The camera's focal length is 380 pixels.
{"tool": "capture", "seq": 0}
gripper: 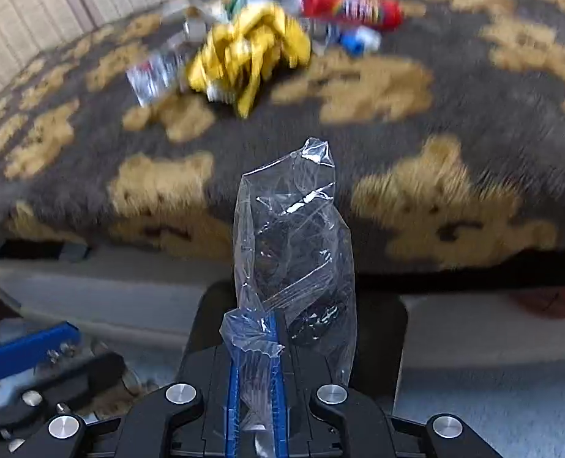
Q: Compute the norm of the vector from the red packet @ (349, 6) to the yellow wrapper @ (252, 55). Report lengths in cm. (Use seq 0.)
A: 11.2cm
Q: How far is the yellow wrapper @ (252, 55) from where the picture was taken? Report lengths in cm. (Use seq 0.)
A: 24.2cm
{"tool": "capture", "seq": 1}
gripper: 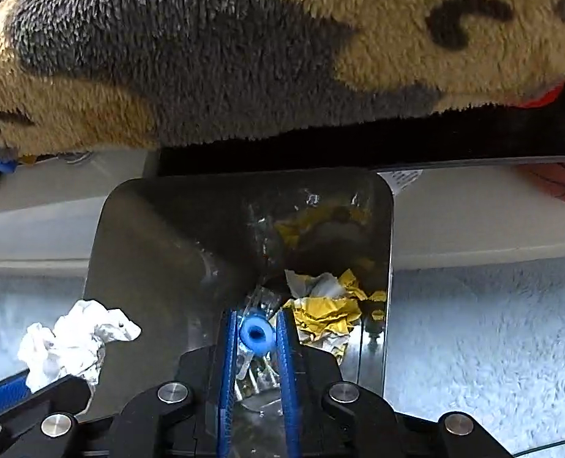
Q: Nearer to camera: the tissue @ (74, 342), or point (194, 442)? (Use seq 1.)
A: Point (194, 442)
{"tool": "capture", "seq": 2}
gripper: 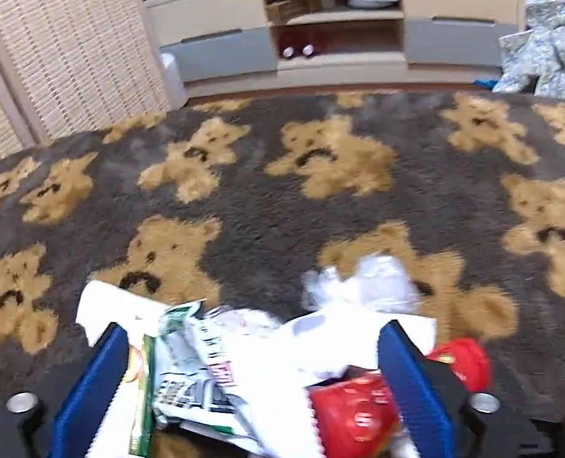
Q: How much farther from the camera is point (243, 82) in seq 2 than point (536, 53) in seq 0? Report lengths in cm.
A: 120.7cm
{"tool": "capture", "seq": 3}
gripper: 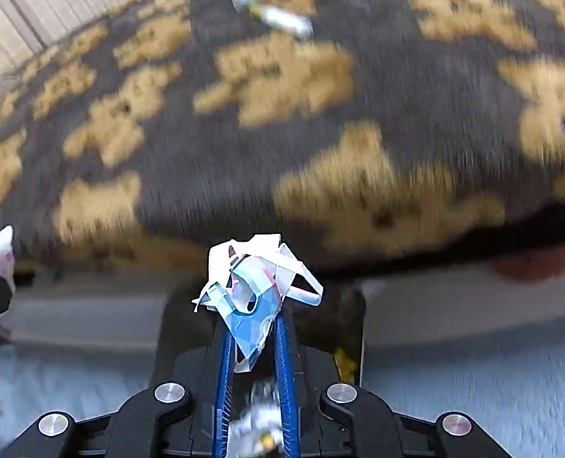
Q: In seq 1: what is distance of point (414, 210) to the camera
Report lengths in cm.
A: 34.1cm
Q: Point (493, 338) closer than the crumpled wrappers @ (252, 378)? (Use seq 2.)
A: No
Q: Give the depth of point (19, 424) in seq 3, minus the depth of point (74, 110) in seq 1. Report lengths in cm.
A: 43.4cm
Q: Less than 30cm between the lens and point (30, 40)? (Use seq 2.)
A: No
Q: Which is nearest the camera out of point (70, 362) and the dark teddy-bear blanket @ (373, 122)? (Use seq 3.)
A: The dark teddy-bear blanket @ (373, 122)
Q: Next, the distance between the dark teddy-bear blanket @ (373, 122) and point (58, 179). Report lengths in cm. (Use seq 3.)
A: 24.4cm
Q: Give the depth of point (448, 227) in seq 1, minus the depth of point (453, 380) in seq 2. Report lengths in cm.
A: 26.9cm
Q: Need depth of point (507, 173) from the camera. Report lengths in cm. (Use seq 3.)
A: 17.7cm
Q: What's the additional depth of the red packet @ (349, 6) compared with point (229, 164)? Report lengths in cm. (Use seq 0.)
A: 4.9cm
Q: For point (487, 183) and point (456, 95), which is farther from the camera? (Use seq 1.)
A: Point (487, 183)
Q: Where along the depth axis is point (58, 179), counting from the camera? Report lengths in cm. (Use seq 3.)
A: 26.7cm
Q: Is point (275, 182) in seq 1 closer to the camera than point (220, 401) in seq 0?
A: No
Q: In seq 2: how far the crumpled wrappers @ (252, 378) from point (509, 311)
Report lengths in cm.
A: 15.6cm
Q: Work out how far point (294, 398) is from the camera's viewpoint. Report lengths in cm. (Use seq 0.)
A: 7.9cm
